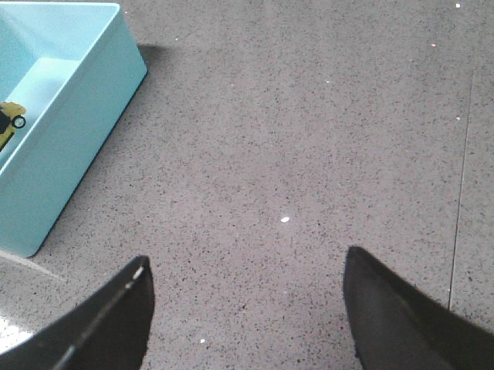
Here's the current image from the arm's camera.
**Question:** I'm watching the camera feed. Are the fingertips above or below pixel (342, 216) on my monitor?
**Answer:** Below

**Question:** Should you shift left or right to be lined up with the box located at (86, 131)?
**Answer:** Left

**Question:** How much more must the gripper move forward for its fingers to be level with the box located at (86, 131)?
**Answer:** Approximately 35.3 cm

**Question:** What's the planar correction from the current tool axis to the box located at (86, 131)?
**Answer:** Left by 19.8 cm, down by 4.1 cm

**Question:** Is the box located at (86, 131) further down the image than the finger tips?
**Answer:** No

